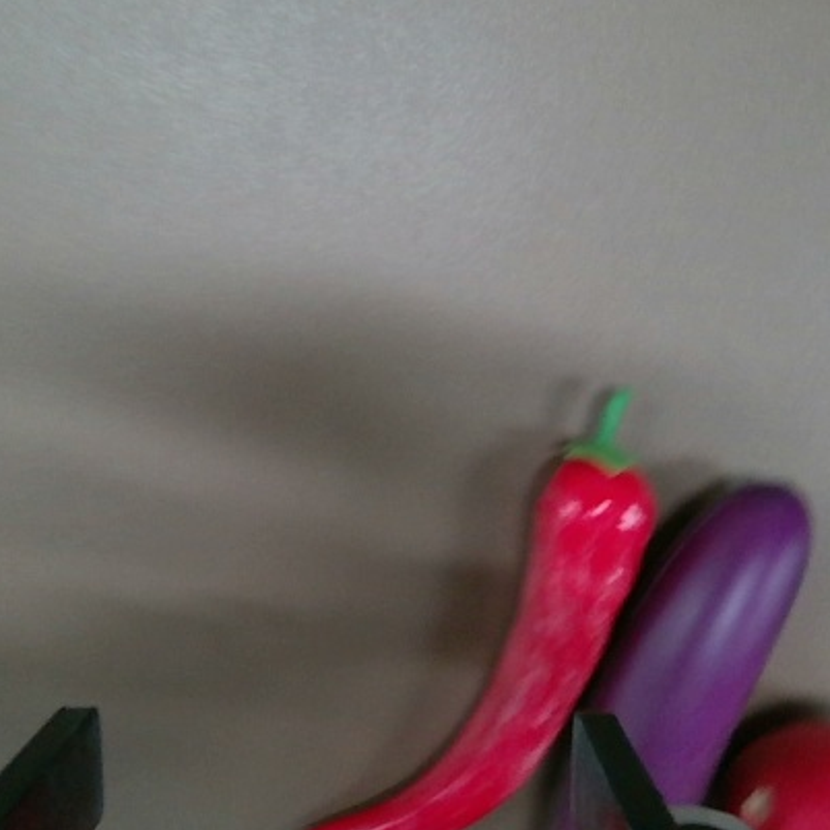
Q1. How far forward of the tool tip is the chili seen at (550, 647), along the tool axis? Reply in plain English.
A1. Roughly 2.4 inches ahead of the tips.

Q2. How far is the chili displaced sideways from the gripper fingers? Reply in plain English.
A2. 2.2 inches to the right, roughly.

